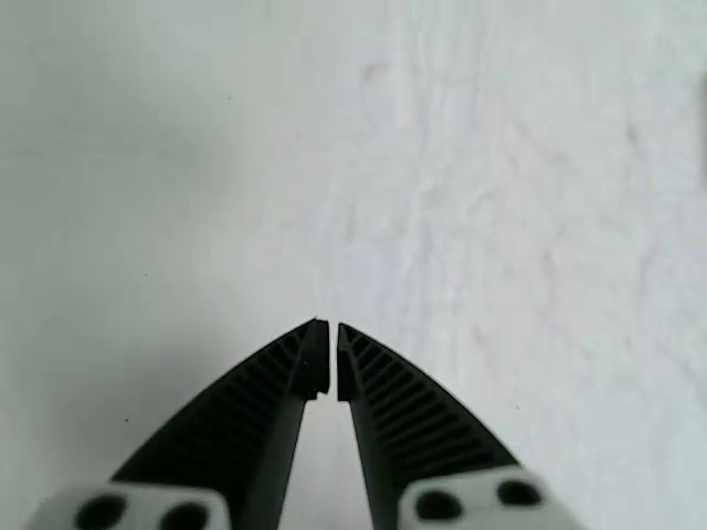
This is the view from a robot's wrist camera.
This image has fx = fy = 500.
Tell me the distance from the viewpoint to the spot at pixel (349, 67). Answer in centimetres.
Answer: Depth: 19.5 centimetres.
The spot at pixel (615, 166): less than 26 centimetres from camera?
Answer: Yes.
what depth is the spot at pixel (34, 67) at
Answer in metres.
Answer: Somewhere near 0.213 metres.
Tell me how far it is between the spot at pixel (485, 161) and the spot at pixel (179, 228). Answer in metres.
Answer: Close to 0.131 metres.
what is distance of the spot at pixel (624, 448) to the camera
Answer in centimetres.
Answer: The camera is 20.8 centimetres from the spot at pixel (624, 448).
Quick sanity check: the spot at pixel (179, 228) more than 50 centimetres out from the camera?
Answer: No.
